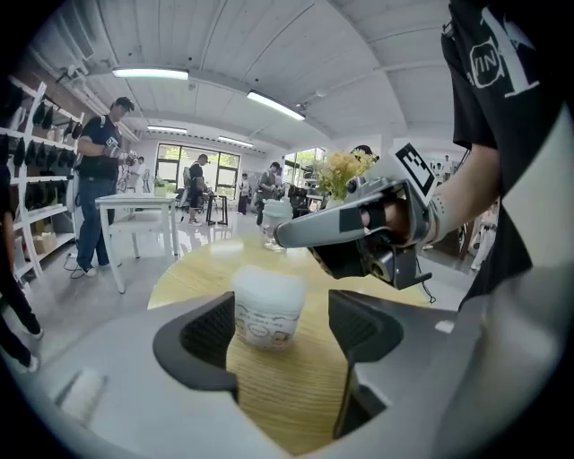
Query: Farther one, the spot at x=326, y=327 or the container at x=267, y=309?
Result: spot at x=326, y=327
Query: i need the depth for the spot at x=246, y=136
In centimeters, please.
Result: 378.6
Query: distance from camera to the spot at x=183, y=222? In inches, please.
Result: 109.5
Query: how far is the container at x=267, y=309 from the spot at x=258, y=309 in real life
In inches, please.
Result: 0.3
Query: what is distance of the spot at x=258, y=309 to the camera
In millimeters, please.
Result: 106
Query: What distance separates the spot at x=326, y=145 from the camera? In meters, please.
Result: 3.603
